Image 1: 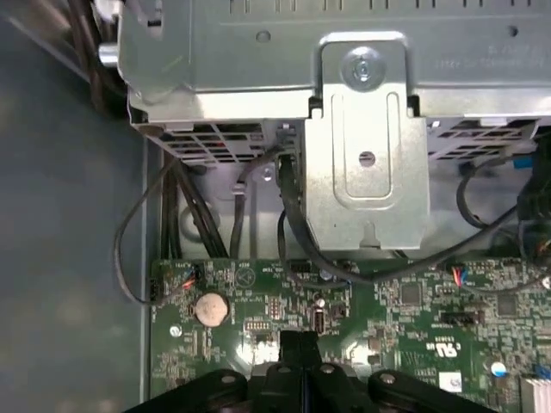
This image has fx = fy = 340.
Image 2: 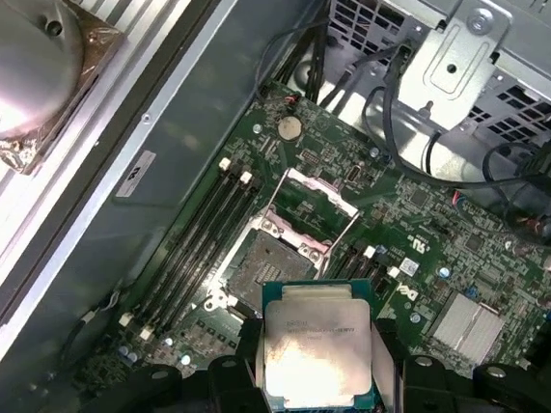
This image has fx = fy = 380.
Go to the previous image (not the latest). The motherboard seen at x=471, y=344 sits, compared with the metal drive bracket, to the right in the photo.
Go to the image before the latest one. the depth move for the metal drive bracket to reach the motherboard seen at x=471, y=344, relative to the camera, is farther
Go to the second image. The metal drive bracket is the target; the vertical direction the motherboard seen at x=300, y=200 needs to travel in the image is up.
